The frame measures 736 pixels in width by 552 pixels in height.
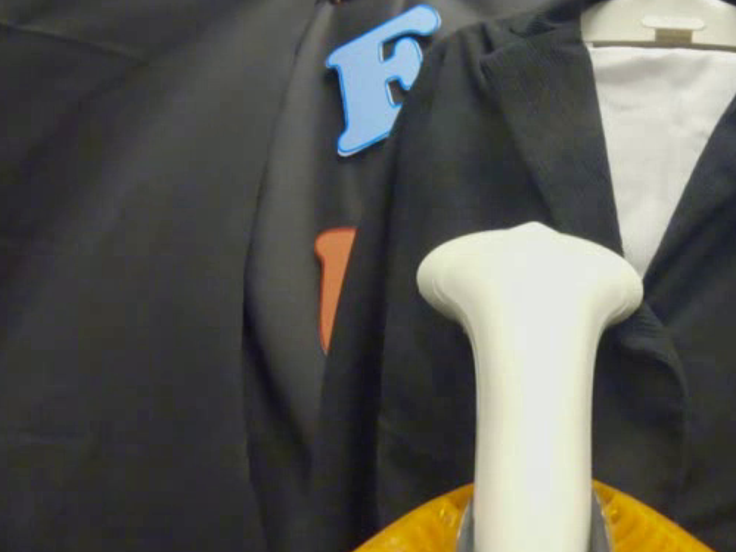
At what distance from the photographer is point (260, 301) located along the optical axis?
2.679ft

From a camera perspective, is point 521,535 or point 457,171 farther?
point 457,171

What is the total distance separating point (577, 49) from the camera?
0.882 feet

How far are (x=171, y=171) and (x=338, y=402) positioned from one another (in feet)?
2.06

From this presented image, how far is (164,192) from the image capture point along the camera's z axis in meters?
0.74

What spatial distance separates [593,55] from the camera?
270 millimetres

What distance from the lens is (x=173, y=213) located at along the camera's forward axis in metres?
0.75

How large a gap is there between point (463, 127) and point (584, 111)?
79 mm

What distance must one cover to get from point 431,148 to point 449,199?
49 millimetres

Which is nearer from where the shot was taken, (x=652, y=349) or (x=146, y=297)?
(x=652, y=349)

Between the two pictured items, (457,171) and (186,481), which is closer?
(457,171)

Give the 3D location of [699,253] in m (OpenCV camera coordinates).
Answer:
(0.165, -0.016, 0.198)

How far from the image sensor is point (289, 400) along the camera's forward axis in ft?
2.66

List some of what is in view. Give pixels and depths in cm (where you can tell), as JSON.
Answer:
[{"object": "garment steamer", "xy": [527, 468], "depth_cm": 10.6}, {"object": "pale hanger", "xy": [667, 18]}, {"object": "white garment", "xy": [667, 130], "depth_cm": 23.1}]

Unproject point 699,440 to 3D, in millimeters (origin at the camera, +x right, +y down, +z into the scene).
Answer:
(151, 92, 172)

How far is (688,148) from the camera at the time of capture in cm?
22.1

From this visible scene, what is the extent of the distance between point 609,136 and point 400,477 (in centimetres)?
27.5

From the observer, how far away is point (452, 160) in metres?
0.29
